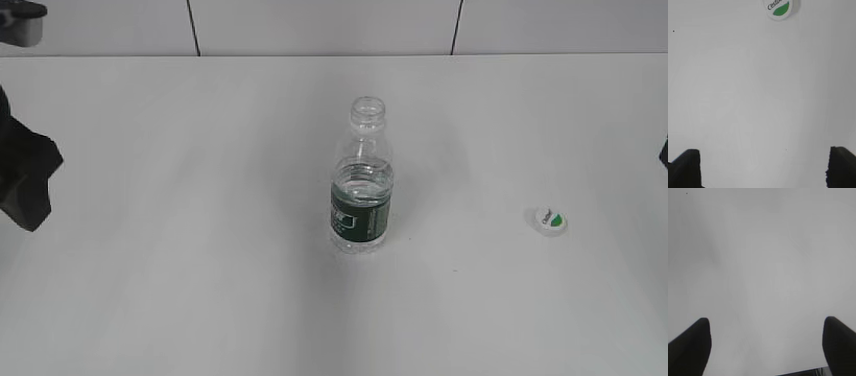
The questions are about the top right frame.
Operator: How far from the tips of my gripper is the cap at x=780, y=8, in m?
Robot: The fingertips are 0.201 m from the cap at x=780, y=8.
